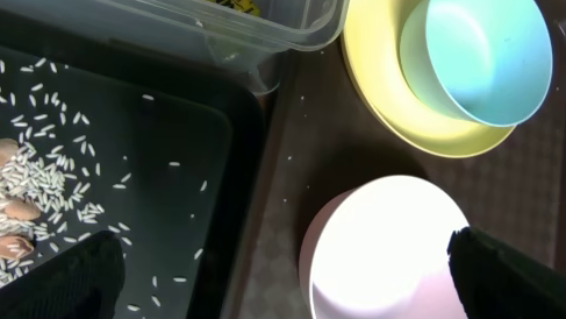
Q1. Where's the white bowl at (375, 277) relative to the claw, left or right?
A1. The side of the gripper that the white bowl at (375, 277) is on is the right.

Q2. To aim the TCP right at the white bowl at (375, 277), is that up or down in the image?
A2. To be aimed dead at the white bowl at (375, 277), I should move in my camera view down.

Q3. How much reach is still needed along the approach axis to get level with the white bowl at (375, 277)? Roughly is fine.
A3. Along the tool axis, the white bowl at (375, 277) sits beyond the tool tip by 12 cm.

